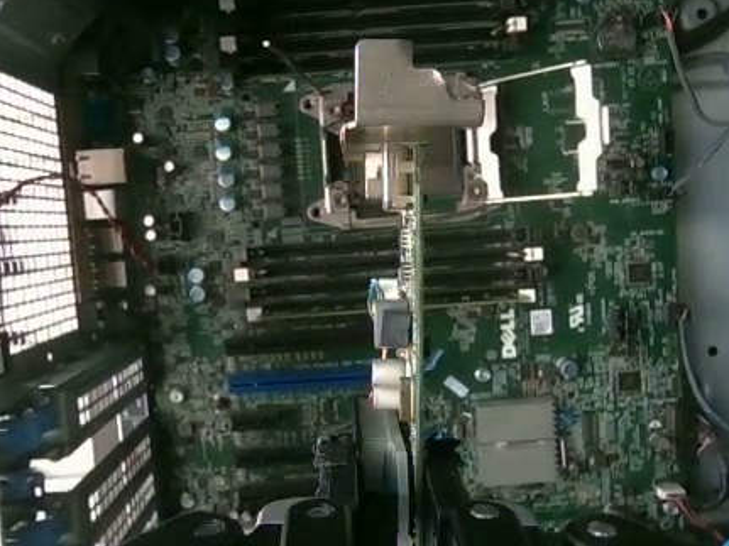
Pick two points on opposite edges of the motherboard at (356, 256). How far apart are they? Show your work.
Physical span: about 27.6 cm
Edge pixels: (155, 265), (673, 243)
Apparent span = sqrt((673 - 155)^2 + (265 - 243)^2) = 518 px
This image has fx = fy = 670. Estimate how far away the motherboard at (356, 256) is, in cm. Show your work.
Depth = focal length * physical span / apparent span = 670 * 27.6 / 518 = 35.7 cm
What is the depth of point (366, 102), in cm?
13.0
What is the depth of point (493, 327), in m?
0.36
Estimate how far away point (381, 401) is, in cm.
15.6
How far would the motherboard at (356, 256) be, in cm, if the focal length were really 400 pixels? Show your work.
Depth = focal length * physical span / apparent span = 400 * 27.6 / 518 = 21.3 cm
